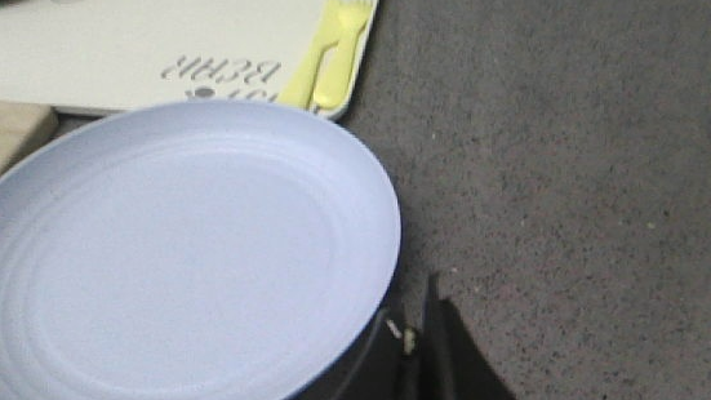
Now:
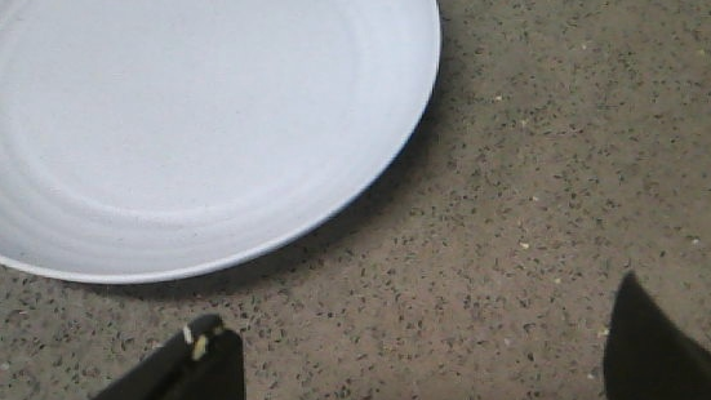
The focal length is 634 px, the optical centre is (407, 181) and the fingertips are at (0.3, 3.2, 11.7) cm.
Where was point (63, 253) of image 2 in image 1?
out of view
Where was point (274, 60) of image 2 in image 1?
[262, 251]
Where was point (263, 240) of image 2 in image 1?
out of view
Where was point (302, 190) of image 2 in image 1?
[287, 361]
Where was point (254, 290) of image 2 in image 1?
out of view
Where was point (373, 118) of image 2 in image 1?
[347, 293]
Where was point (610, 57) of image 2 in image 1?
[545, 230]
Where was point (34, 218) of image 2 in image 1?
out of view
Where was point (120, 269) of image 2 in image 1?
out of view
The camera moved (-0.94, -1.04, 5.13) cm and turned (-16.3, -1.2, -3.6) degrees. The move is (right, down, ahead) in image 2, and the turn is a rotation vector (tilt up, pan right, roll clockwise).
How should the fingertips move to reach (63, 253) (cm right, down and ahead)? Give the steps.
In image 1: out of view, so can't triangulate
Depth by eye ≈ 23.1 cm
Right of the camera = (x − centre x) × depth ÷ focal length = (63 − 407) × 23.1 ÷ 634 = -12.5 cm
Down from the camera = (y − centre y) × depth ÷ focal length = (253 − 181) × 23.1 ÷ 634 = 2.6 cm
Offset = (right, down, depth) − fingertips = (-12.5, 2.6, 23.1) − (0.3, 3.2, 11.7) = (-12.8, -0.6, 11.4) cm
Between the fingers? no
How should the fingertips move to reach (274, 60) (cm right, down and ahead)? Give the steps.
In image 1: (262, 251)
Lens distortion: small
With the camera's turn undone = (262, 251) rotated by (16.3, 1.2, 3.6) degrees = (276, 60)
Parallax in x = 276 − 274 = 2 px, too small to triangulate
Depth by eye ≈ 29.9 cm
Right of the camera = (x − centre x) × depth ÷ focal length = (274 − 407) × 29.9 ÷ 634 = -6.3 cm
Down from the camera = (y − centre y) × depth ÷ focal length = (60 − 181) × 29.9 ÷ 634 = -5.7 cm
Offset = (right, down, depth) − fingertips = (-6.3, -5.7, 29.9) − (0.3, 3.2, 11.7) = (-6.6, -8.9, 18.2) cm
Between the fingers? no
